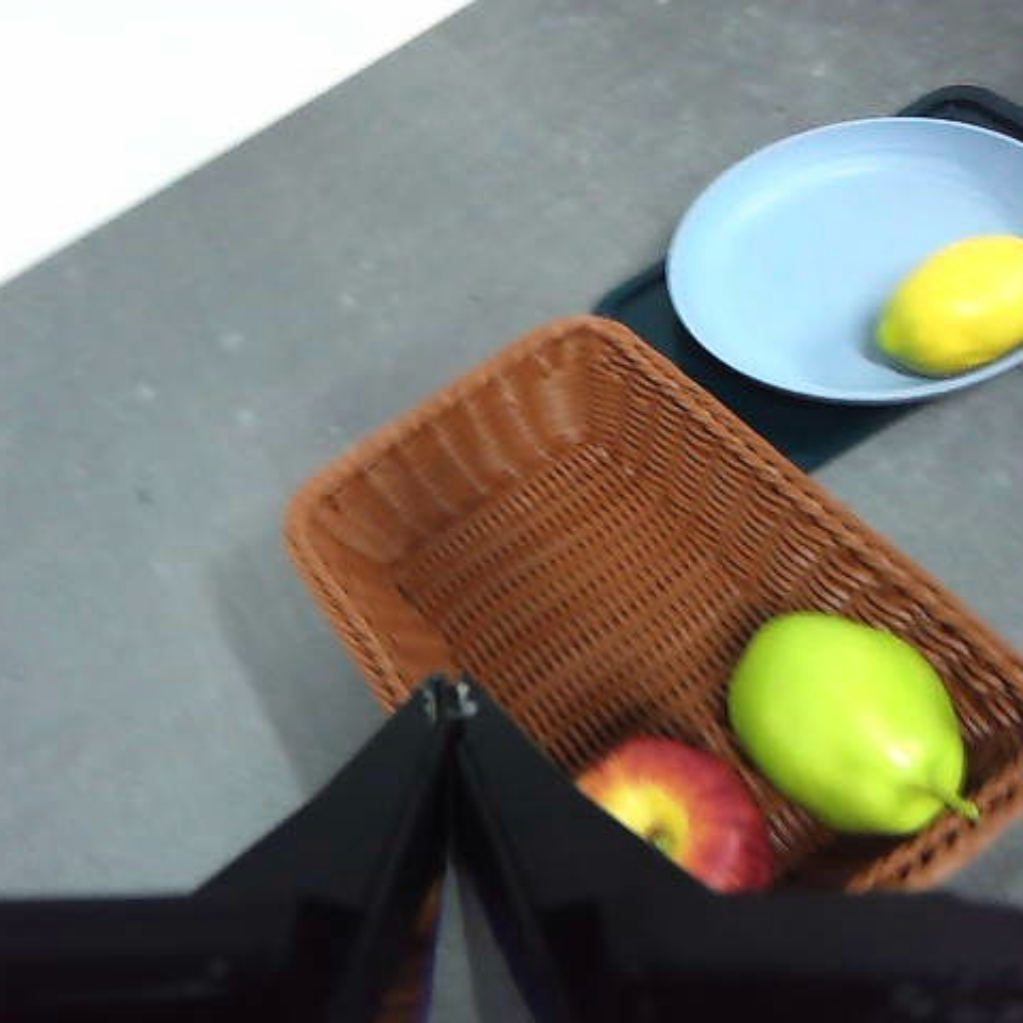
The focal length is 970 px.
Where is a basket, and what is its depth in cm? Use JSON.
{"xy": [393, 555], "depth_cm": 49.3}
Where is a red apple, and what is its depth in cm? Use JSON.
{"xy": [680, 813], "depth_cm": 32.4}
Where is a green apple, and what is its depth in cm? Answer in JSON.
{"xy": [847, 721], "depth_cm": 32.0}
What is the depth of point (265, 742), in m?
0.472
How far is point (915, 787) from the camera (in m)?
0.311
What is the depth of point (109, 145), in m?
0.722
